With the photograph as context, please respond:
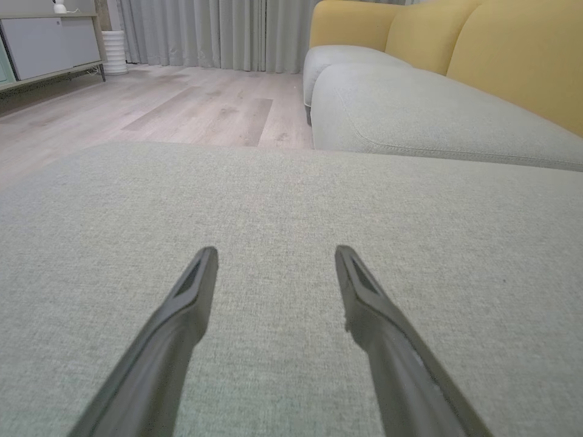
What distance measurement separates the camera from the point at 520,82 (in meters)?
0.98

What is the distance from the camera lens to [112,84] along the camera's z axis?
2.38 metres

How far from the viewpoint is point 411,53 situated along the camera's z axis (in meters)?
1.90

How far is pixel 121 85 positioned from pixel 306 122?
166.6 cm

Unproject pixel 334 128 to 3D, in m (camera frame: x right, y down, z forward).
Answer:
(0.112, -0.237, 0.805)

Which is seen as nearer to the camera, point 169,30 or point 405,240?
point 405,240

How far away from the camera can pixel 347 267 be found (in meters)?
0.09

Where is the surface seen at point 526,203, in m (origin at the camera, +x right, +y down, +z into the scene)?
(0.222, -0.015, 0.287)

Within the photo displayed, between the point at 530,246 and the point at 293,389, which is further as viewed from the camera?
the point at 530,246

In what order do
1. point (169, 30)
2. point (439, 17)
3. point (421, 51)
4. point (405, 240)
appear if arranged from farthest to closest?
point (169, 30) > point (421, 51) > point (439, 17) > point (405, 240)

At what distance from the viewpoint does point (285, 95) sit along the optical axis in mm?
2417

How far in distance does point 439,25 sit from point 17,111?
2.42 m

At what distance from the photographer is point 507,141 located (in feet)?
1.95

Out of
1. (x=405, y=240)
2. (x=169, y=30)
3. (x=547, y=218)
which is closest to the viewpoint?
(x=405, y=240)

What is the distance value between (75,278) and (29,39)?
2359mm

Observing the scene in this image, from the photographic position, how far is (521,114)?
73.8 centimetres

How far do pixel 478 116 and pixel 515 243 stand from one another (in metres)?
0.54

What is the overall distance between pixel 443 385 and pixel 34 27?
2578mm

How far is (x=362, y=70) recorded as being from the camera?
46.22 inches

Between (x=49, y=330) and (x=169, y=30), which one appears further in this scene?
(x=169, y=30)

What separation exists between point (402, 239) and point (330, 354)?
0.11 meters

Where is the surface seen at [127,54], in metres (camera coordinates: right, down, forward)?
(-1.863, -1.871, 3.304)

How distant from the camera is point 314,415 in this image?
0.414 feet
